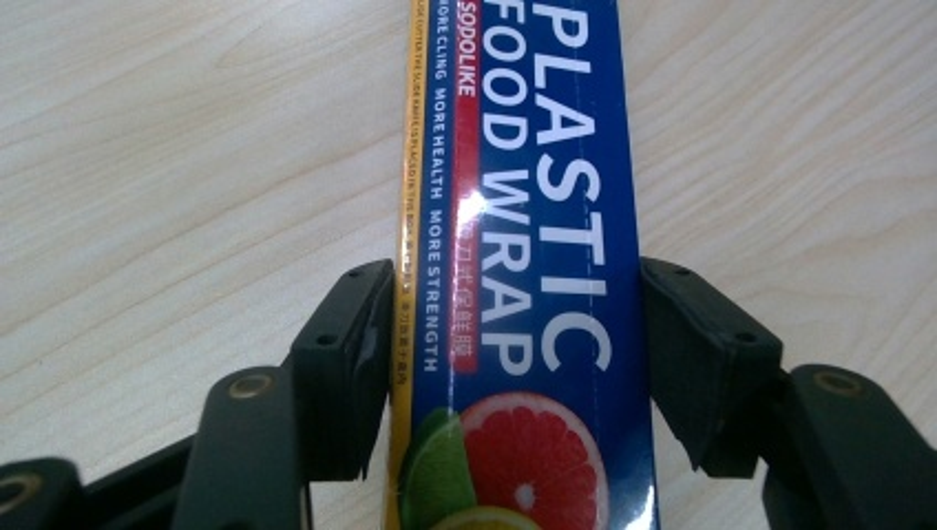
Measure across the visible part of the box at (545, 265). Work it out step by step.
Physical span ≈ 4.6 cm
Opposite edges: (398, 265), (637, 265)
Apparent span = 637 − 398 = 239 px
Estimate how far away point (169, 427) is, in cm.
13.0
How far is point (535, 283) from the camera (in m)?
0.09
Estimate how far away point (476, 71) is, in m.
0.10
